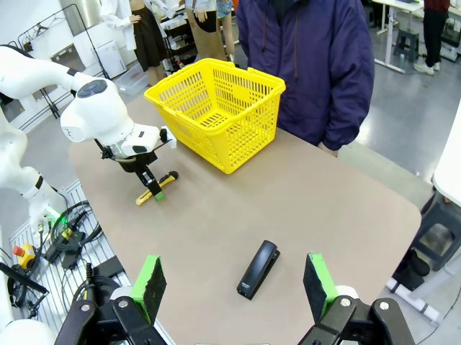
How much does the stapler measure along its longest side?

Approximately 11.8 cm

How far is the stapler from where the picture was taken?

Approximately 47.1 cm

